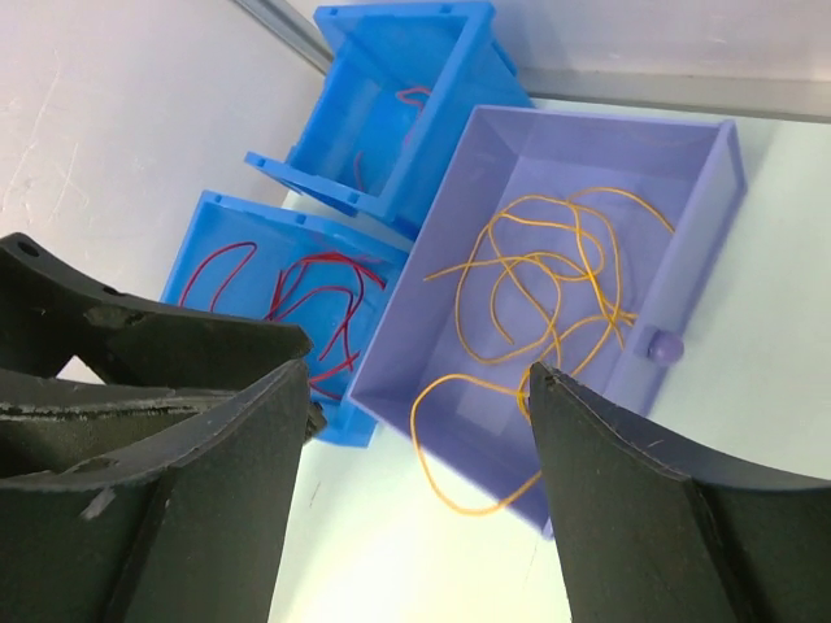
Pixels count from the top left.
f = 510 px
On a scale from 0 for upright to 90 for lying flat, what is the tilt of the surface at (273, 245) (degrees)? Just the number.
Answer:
2
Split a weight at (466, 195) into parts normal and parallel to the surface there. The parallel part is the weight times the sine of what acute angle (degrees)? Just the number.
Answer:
86
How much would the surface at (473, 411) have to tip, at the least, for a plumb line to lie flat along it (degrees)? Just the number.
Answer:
86
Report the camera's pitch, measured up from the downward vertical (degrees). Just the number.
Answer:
43
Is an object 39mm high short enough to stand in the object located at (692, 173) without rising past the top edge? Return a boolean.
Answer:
true
